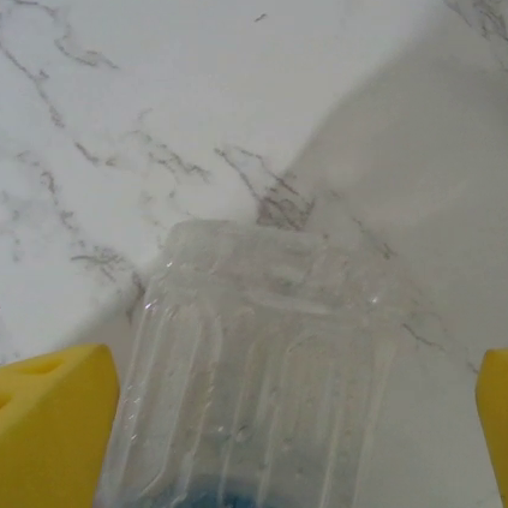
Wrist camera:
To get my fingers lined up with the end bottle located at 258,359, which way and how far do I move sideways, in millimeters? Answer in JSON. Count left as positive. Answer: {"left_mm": 12}
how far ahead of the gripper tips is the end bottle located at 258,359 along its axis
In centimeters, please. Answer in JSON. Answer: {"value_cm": 4.0}
